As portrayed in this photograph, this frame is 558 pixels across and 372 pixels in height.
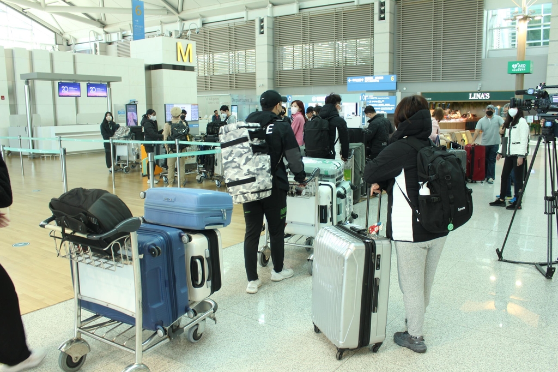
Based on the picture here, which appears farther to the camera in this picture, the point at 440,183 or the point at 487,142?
the point at 487,142

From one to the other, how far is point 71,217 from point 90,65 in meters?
16.7

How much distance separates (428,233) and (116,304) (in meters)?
1.74

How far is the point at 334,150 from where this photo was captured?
5984 millimetres

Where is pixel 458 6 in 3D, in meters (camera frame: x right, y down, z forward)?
(7.15, -7.15, 17.73)

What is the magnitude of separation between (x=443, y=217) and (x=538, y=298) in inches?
63.2

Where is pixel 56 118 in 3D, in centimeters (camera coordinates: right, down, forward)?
(-829, -251, 1662)

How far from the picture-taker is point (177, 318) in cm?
249

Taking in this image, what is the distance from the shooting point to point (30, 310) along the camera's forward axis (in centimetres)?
321

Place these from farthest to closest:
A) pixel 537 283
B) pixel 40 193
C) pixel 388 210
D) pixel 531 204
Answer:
pixel 40 193 > pixel 531 204 > pixel 537 283 > pixel 388 210

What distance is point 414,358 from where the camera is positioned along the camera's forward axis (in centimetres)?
254

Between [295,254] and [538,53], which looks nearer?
[295,254]

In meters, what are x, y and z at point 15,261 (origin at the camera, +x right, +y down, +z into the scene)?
(-2.57, 0.74, 4.34)

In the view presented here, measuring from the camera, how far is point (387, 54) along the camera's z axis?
1878cm

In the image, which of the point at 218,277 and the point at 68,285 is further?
the point at 68,285

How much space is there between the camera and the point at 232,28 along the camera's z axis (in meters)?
23.0

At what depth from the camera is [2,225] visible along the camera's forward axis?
2260mm

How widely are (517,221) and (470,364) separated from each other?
12.9 ft

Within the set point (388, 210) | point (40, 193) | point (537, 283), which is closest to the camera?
point (388, 210)

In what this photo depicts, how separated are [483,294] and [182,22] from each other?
945 inches

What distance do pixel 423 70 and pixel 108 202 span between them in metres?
18.7

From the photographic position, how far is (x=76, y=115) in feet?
56.2

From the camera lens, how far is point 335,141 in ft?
19.0
